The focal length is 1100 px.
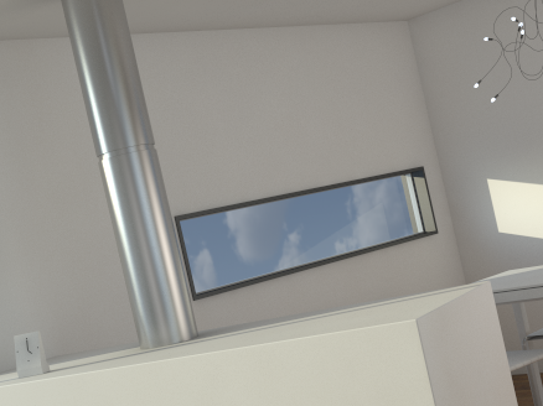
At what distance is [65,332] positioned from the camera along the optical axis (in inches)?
180

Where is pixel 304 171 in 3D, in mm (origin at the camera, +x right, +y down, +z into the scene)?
(170, -165, 5866)

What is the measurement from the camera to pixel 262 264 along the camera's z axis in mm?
5643

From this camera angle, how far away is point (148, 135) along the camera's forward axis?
3964 mm

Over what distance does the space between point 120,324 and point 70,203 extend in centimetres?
58

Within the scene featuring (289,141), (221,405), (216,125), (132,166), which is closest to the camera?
(221,405)

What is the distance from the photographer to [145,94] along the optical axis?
203 inches

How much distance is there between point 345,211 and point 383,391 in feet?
10.3

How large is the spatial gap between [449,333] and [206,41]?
2683 millimetres

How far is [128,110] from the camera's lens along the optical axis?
12.9ft

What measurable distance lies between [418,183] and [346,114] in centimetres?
73

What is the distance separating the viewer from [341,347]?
3143 millimetres

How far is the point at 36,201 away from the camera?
4597 mm

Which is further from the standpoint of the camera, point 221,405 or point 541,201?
point 541,201

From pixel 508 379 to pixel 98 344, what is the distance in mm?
1835

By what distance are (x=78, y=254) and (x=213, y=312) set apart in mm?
815

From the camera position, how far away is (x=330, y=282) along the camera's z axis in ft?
19.2

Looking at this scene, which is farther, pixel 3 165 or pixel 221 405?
pixel 3 165

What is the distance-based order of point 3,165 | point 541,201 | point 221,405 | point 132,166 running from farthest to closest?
point 541,201 > point 3,165 > point 132,166 > point 221,405

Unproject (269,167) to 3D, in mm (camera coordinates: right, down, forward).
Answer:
(-13, -179, 5677)

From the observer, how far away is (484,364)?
11.4ft

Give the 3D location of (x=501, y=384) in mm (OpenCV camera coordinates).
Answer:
(736, 586, 3592)

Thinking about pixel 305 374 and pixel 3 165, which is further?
pixel 3 165
